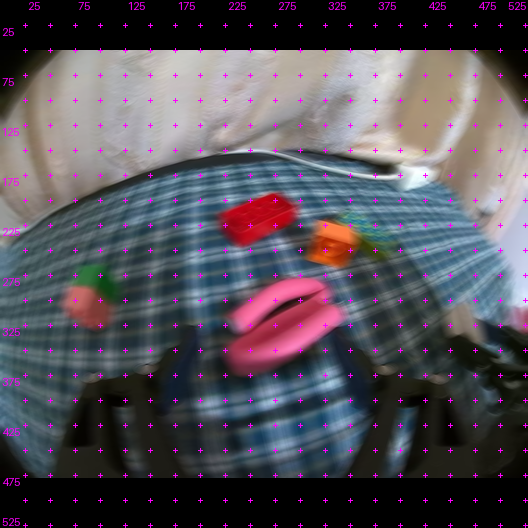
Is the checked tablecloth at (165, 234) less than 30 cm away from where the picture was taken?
yes
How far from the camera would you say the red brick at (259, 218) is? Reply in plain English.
The camera's distance to the red brick at (259, 218) comes out to 17.0 cm.
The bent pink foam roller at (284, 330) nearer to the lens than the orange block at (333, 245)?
yes
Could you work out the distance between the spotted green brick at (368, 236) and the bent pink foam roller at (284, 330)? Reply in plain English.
Between the spotted green brick at (368, 236) and the bent pink foam roller at (284, 330), the distance is 12.4 cm.
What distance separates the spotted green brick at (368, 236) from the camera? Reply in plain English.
In this image, the depth of the spotted green brick at (368, 236) is roughly 17.0 cm.
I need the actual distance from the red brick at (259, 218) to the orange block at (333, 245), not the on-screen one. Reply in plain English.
In the real scene, the red brick at (259, 218) and the orange block at (333, 245) are separated by 6.6 cm, point to point.
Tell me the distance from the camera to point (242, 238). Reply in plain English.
The depth of point (242, 238) is 16.1 cm.
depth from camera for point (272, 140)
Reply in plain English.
Along the camera's viewing axis, point (272, 140) is 28.4 cm out.
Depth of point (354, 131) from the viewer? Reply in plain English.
From the viewpoint of this photo, point (354, 131) is 23.3 cm away.
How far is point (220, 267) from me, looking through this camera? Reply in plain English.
Point (220, 267) has a depth from the camera of 15.8 cm.
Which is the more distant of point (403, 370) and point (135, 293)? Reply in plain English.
Between point (403, 370) and point (135, 293), the more distant from the lens is point (135, 293).
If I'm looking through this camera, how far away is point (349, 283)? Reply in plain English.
The camera sees point (349, 283) at a depth of 15.5 cm.
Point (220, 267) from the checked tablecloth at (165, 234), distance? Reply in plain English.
The Euclidean distance from point (220, 267) to the checked tablecloth at (165, 234) measures 7.2 cm.
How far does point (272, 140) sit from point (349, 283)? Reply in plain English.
Straight-line distance, point (349, 283) to point (272, 140): 26.8 cm.
